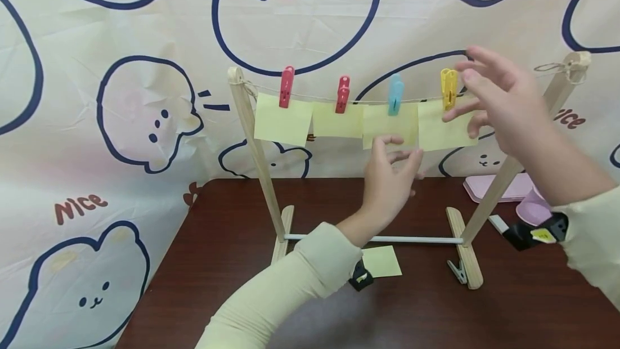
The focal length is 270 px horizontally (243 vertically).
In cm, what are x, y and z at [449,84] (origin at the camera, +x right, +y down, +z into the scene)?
(16.8, -12.1, 32.2)

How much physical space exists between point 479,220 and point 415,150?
29.7 centimetres

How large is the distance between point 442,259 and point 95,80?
0.769 meters

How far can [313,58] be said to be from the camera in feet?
1.645

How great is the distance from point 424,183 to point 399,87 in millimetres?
567

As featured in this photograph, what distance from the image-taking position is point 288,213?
709mm

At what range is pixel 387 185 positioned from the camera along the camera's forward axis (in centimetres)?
32.9

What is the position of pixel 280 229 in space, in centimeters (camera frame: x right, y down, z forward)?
(-6.8, 14.0, 60.9)

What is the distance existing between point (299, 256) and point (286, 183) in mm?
551

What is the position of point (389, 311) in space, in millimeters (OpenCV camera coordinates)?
(154, 295, 513)

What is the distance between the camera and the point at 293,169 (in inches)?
31.62

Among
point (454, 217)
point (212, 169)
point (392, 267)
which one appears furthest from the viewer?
point (212, 169)

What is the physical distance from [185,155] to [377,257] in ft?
1.778

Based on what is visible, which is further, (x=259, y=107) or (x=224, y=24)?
(x=224, y=24)

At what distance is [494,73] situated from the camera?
0.924 ft

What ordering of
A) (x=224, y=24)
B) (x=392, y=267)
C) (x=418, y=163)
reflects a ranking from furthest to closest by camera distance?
1. (x=392, y=267)
2. (x=224, y=24)
3. (x=418, y=163)

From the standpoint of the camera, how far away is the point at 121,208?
1.697 feet

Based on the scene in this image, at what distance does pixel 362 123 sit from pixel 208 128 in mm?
446

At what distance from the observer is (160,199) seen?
625 mm

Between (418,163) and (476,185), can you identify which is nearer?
(418,163)

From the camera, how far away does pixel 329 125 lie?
1.283 ft

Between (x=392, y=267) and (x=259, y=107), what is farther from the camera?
(x=392, y=267)

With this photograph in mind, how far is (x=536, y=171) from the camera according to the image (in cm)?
25.2
